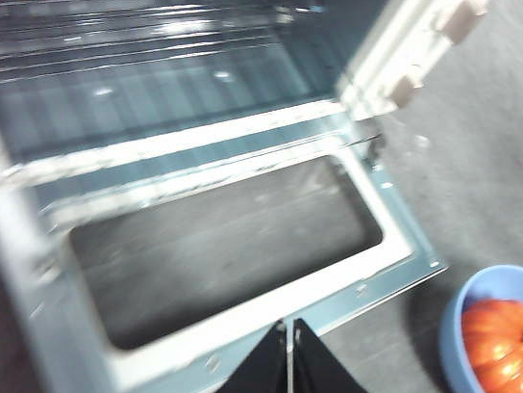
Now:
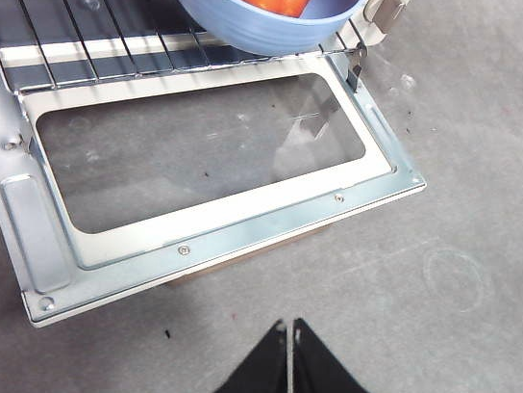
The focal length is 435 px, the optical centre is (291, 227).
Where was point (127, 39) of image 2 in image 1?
[149, 140]
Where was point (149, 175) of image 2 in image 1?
[174, 272]
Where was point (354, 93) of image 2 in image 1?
[371, 171]
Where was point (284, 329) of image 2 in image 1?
on the gripper
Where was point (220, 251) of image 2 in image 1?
hidden
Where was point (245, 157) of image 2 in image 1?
[266, 242]
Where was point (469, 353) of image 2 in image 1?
out of view
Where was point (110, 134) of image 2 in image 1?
[134, 231]
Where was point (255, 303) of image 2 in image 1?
out of view
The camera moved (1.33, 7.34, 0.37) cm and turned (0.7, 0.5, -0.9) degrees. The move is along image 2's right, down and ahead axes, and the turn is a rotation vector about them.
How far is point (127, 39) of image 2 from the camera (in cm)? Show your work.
In image 1: (149, 140)
Lens distortion: small
With the camera's turn undone = (149, 140) rotated by (-0.7, -0.5, 0.9) degrees = (146, 143)
Disparity in y = 143 − 39 = 104 px
Pixels from centre = 143 − 227 = -84 px
Depth = (focal length × move down − pixels from centre × move ahead) ÷ disparity = (435 × 7.34 − (-84) × 0.37) ÷ 104 = (3192.9 − (-31.08)) ÷ 104 = 3223.98 ÷ 104 = 31.0 cm
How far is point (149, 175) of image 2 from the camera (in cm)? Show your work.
In image 1: (174, 272)
Lens distortion: small
With the camera's turn undone = (174, 272) rotated by (-0.7, -0.5, 0.9) degrees = (169, 276)
Disparity in y = 276 − 175 = 101 px
Pixels from centre = 276 − 227 = 49 px
Depth = (focal length × move down − pixels from centre × move ahead) ÷ disparity = (435 × 7.34 − 49 × 0.37) ÷ 101 = (3192.9 − 18.13) ÷ 101 = 3174.77 ÷ 101 = 31.4 cm
